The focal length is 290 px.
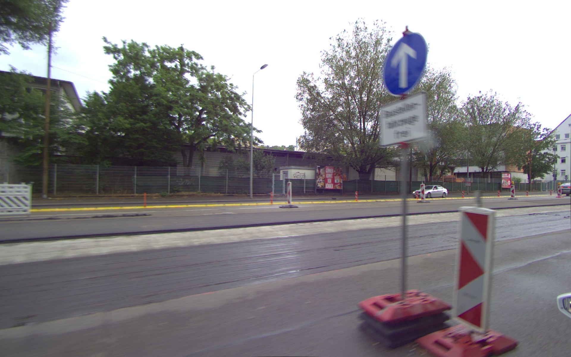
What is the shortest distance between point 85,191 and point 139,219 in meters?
17.3

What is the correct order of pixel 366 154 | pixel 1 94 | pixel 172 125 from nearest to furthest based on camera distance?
pixel 1 94 < pixel 172 125 < pixel 366 154

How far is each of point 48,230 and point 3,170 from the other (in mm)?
18893

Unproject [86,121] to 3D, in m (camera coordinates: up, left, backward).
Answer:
(4.03, 14.34, -20.89)

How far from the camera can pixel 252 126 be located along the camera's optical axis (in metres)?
27.3

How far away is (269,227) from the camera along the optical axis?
345 inches

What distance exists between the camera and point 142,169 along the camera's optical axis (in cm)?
2694

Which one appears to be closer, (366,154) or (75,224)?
(75,224)

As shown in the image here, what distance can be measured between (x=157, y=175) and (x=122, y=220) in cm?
1679

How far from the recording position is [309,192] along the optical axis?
105ft

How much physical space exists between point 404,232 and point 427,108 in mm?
6318

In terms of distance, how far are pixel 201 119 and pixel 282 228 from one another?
2270cm

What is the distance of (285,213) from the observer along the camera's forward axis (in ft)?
36.6

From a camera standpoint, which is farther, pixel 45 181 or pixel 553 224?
pixel 45 181

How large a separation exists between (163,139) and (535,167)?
7127 cm

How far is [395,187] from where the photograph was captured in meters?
39.2

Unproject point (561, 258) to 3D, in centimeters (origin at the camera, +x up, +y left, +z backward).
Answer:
(-150, -546, -585)

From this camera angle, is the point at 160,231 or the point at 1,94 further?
the point at 1,94

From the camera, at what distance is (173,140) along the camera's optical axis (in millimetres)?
24657

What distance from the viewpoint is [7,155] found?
2020 centimetres

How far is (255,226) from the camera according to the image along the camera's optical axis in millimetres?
8889

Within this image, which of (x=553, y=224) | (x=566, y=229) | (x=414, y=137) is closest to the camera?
(x=414, y=137)

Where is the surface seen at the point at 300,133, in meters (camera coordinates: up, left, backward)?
(5.99, -1.69, -38.73)
